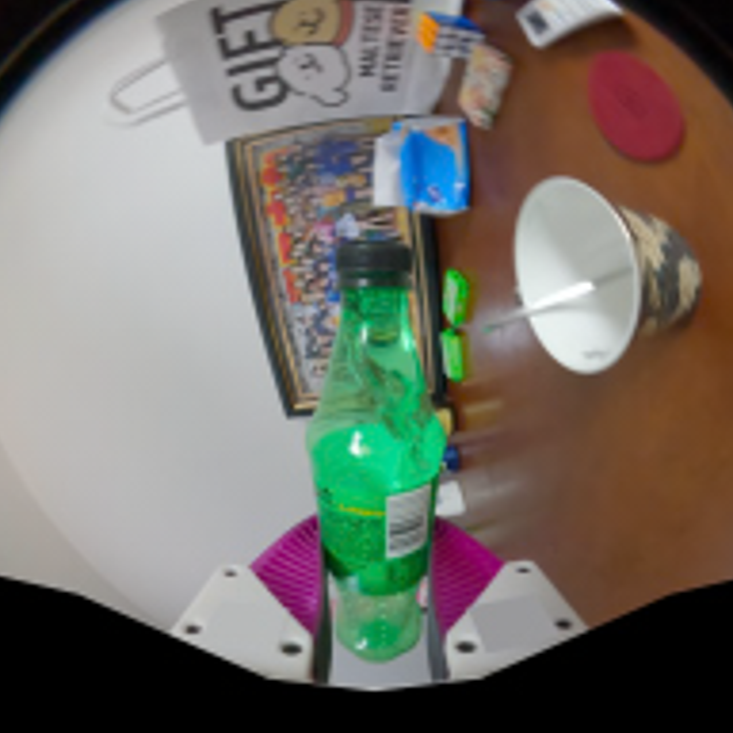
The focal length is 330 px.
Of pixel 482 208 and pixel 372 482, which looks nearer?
pixel 372 482

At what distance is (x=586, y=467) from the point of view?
0.824 ft

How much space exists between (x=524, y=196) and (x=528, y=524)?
0.403 metres

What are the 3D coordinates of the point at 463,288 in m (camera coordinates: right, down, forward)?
(0.144, -0.119, 0.477)

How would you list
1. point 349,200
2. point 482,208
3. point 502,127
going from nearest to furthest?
point 502,127
point 482,208
point 349,200

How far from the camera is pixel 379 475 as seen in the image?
0.316 feet

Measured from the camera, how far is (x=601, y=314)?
14.9 centimetres

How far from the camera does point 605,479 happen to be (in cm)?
22.2

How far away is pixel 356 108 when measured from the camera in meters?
0.376

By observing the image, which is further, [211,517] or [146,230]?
[211,517]

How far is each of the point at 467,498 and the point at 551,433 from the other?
41.1 cm

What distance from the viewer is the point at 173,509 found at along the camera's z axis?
886 millimetres

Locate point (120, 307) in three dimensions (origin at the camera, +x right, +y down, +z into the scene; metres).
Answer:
(-0.586, -0.152, 0.623)

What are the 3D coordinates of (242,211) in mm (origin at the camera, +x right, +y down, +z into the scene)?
(-227, -287, 537)

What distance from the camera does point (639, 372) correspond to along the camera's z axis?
176mm

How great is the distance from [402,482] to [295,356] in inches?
24.28

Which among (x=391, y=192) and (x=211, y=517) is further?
(x=211, y=517)

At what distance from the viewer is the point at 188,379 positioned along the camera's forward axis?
0.723m

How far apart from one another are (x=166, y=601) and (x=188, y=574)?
0.487 metres

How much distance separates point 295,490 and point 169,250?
711 millimetres

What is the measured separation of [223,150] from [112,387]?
0.648 meters

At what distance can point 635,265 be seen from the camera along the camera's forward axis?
0.087 meters

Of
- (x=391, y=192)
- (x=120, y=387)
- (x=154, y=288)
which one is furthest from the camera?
(x=120, y=387)
